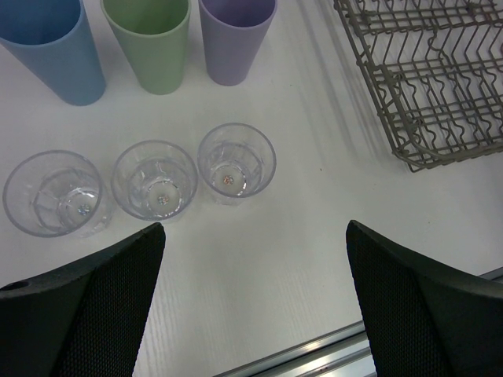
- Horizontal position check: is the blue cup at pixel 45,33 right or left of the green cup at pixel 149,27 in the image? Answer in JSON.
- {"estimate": "left"}
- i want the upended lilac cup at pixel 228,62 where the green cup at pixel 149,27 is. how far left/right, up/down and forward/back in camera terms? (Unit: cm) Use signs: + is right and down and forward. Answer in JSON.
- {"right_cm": -9.6, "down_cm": -4.0, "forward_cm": -0.9}
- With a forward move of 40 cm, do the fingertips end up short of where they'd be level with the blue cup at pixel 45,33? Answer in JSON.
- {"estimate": false}
